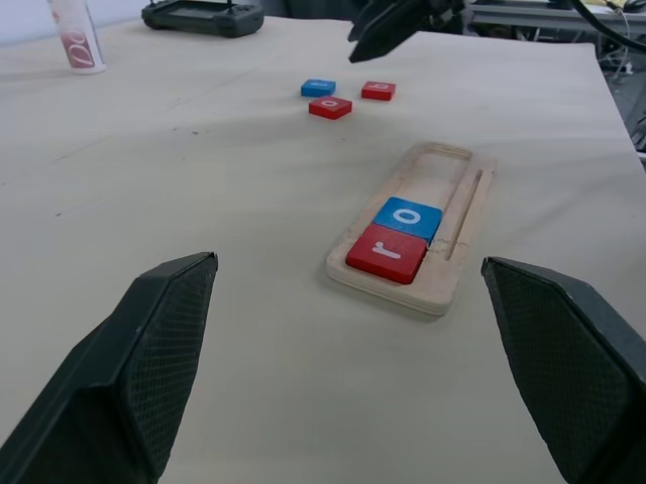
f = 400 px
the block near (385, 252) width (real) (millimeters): 33
